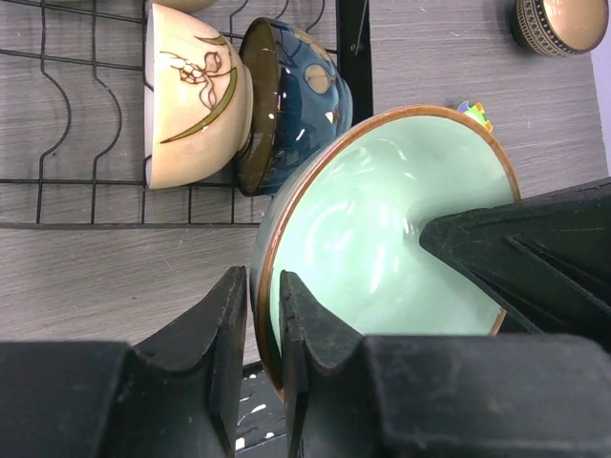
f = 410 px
- Is my end effector aligned on the dark blue bowl @ (x=302, y=94) inside 5cm?
= yep
- Is my end effector aligned on the tan bowl @ (x=198, y=95) inside 1.6cm?
= nope
- Fingertips: closer than 50cm to the dish rack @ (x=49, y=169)?
= yep
- How much reach is still needed along the approach axis to get level with the tan bowl @ (x=198, y=95)? I need it in centimetres. No need to be exact. Digits only.
= 12
- Would the gripper still be short of the dark blue bowl @ (x=302, y=94) after advancing 30cm in the direction it points?
= nope
